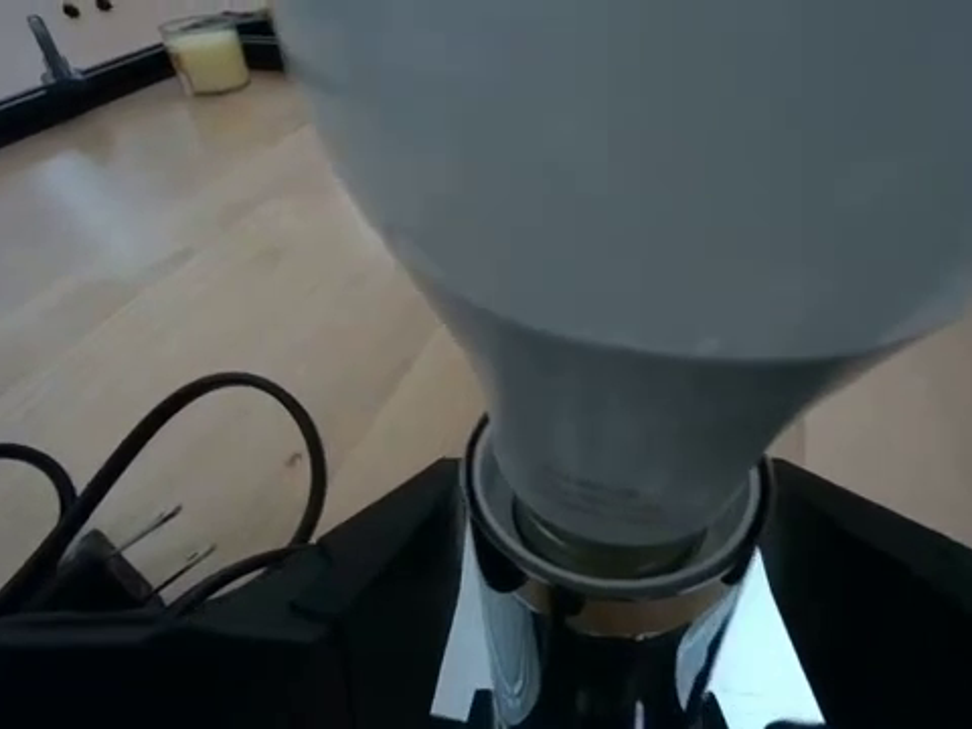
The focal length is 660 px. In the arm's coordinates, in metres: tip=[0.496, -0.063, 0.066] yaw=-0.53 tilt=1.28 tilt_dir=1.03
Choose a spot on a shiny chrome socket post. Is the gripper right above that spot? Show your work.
Shiny chrome socket post: at (604, 640)
Where the gripper would land: (587, 681)
Error right in the picture ~ -0.002 m
Error up in the picture ~ -0.024 m, ignoring height (the point only appears above the landing spot because of the viewpoint)
Picture right, in the arm's axes = (cos(yaw), sin(yaw)) = (cos(-0.53), sin(-0.53)) = (0.863, -0.506)
Picture up, in the arm's axes = (-sin(yaw), cos(yaw)) = (0.506, 0.863)
Move = error right * picture right + error up * picture up = -0.002 * (0.863, -0.506) + (-0.024) * (0.506, 0.863) = (-0.014, -0.020) m
Target = tip + move = (0.496, -0.063) + (-0.014, -0.020) = (0.482, -0.083) m
Distance to move = sqrt((-0.014)**2 + (-0.020)**2) = 0.024 m
Lined up (within 0.02 m)? 0.024 >= 0.02, so no
